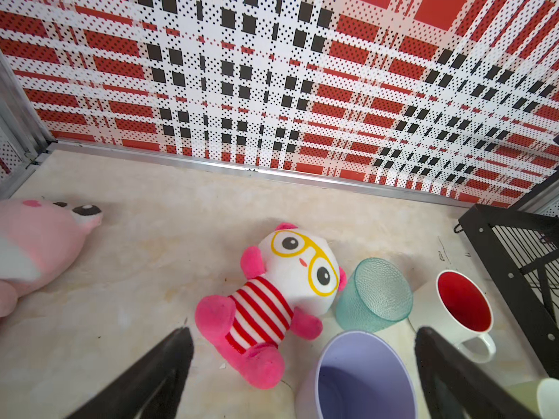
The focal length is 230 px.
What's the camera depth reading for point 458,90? 17.0 in
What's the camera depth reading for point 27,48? 14.9 in
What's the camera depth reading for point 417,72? 16.0 in
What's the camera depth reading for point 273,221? 17.1 in
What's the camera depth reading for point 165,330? 11.9 in
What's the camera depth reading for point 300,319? 11.2 in
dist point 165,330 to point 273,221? 8.6 in
